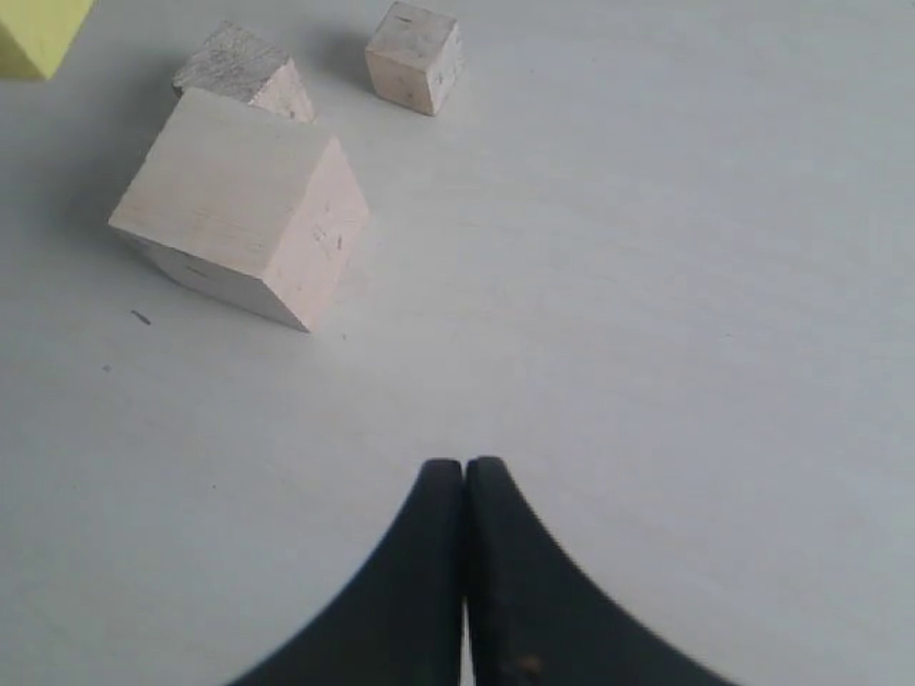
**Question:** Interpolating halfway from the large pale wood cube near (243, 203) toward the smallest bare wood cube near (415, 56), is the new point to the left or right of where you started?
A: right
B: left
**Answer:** A: right

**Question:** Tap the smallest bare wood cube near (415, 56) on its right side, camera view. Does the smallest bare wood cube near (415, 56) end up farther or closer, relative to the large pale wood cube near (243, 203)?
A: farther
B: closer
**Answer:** B: closer

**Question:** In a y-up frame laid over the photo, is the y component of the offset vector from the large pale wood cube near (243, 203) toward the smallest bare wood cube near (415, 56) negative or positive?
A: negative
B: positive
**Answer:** B: positive

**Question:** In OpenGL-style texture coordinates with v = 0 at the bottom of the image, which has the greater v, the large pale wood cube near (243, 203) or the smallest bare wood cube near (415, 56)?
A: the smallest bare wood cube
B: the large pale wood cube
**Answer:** A: the smallest bare wood cube

